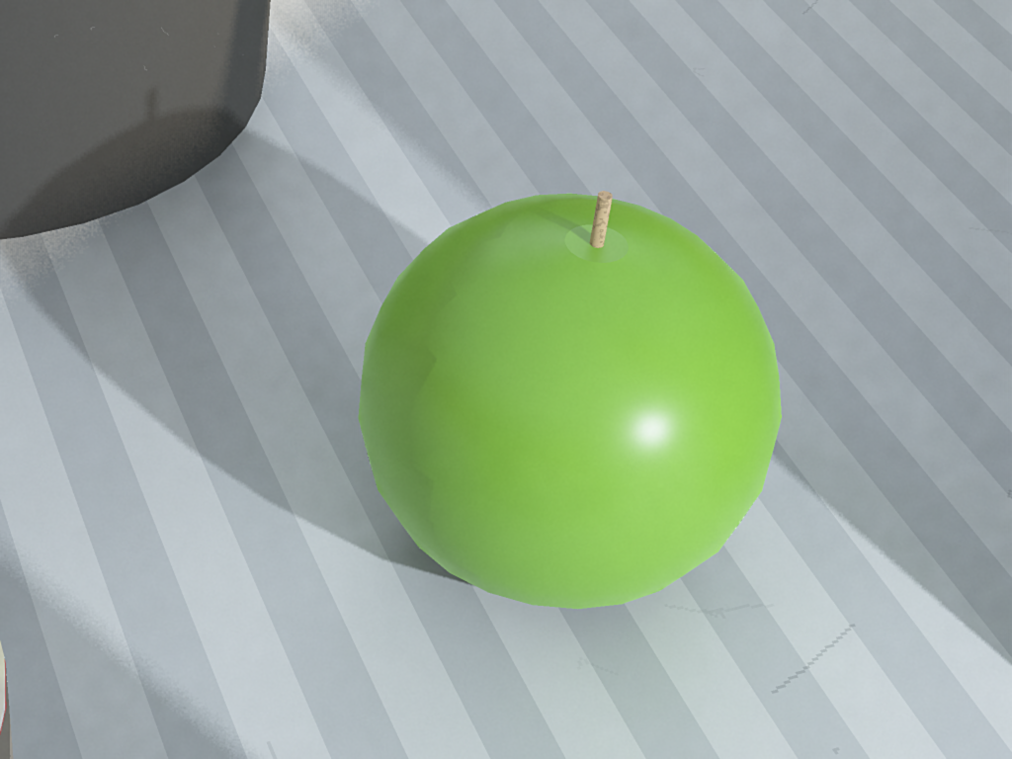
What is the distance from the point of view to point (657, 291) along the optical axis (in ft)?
1.075

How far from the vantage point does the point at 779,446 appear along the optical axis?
0.408 m

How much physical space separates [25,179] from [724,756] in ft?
0.658

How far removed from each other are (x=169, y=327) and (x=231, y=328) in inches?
0.52

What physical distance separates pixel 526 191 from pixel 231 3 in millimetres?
84

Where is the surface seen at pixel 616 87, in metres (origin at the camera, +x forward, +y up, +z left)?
(0.514, 0.078, -0.029)

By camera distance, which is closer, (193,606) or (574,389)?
(574,389)

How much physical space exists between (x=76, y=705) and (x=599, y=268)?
0.387 feet

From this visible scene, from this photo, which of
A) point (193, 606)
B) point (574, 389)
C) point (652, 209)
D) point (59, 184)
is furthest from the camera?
point (652, 209)

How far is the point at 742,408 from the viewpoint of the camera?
331 millimetres

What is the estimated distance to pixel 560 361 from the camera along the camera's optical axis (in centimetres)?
31.8

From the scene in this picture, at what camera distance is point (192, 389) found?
0.401 m

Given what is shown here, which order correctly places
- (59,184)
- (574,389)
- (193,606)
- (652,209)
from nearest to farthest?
(574,389) < (193,606) < (59,184) < (652,209)

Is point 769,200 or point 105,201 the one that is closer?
point 105,201

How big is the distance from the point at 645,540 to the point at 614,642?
0.038 meters

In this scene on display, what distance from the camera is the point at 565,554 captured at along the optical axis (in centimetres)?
32.8

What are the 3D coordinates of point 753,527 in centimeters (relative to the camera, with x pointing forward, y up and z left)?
(38.8, -3.0, -5.0)

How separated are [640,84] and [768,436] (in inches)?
7.79

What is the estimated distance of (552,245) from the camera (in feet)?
1.089

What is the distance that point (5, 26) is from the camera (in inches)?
15.66

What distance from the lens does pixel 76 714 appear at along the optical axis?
1.090ft

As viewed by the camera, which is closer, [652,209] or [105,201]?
[105,201]

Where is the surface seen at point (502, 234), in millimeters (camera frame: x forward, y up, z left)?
(336, 25, 1)
